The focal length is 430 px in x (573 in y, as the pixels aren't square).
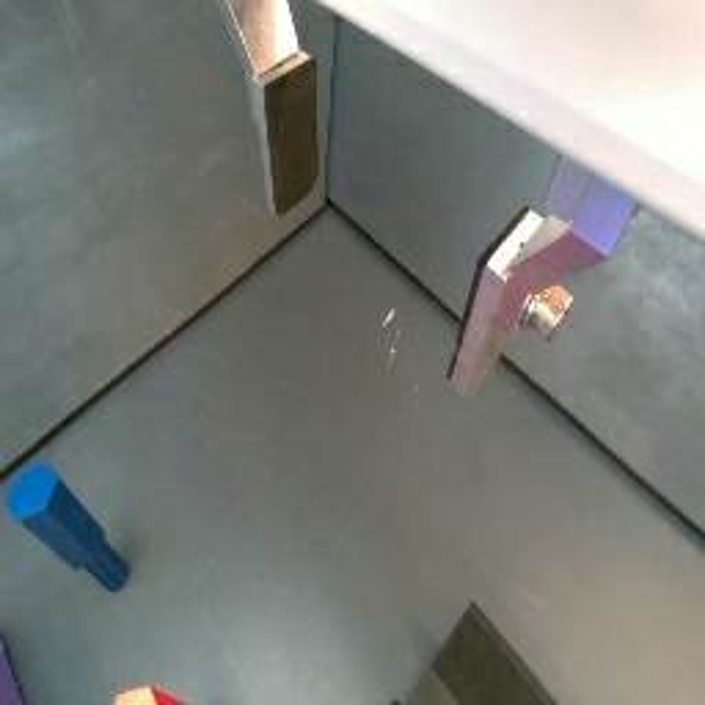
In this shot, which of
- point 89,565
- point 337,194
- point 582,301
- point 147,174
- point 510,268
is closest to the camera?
point 510,268

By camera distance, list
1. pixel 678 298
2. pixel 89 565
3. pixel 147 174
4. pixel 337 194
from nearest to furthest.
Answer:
pixel 89 565
pixel 678 298
pixel 147 174
pixel 337 194

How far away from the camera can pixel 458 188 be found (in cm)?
36.5

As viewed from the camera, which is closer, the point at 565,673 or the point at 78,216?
the point at 565,673

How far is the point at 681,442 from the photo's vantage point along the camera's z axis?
28.8 cm

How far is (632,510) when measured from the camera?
30.0 cm

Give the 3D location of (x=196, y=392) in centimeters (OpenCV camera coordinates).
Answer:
(-11.7, 2.2, 34.4)

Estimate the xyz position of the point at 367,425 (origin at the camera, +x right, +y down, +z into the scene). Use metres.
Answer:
(0.018, 0.040, 0.330)

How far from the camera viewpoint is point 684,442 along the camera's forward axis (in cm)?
28.7

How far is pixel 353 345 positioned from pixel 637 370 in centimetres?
20.9

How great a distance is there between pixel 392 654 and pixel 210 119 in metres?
0.341

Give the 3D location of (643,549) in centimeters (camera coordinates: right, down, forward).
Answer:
(20.1, 9.8, 28.7)

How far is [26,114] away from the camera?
304mm

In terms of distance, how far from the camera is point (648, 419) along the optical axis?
29.8 cm

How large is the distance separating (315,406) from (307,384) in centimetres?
1.7

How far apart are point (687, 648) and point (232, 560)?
0.284m

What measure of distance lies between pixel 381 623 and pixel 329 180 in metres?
0.315

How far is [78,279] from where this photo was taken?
0.324 meters

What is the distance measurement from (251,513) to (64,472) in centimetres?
14.2

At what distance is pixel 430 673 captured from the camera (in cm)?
24.8

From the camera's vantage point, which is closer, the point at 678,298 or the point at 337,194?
the point at 678,298

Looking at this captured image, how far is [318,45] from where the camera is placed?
0.394 m
